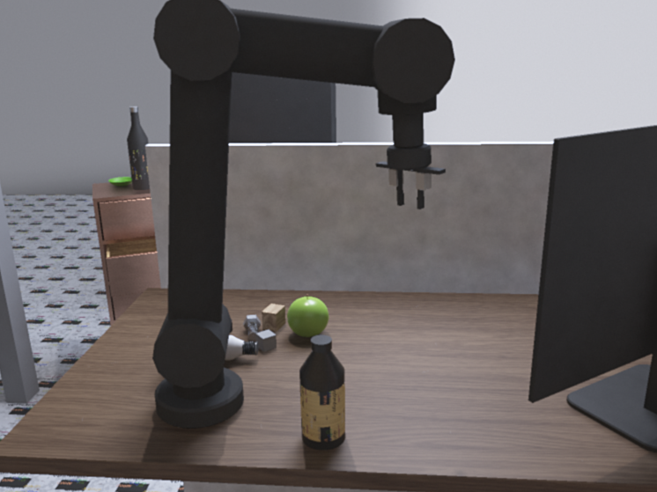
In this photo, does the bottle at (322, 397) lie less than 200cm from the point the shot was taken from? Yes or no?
Yes.
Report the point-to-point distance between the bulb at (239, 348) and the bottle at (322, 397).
31.3cm.
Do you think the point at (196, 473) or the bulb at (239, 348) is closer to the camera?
The point at (196, 473).
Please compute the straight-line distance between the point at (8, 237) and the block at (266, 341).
154.5cm.
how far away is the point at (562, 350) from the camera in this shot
82.4cm.
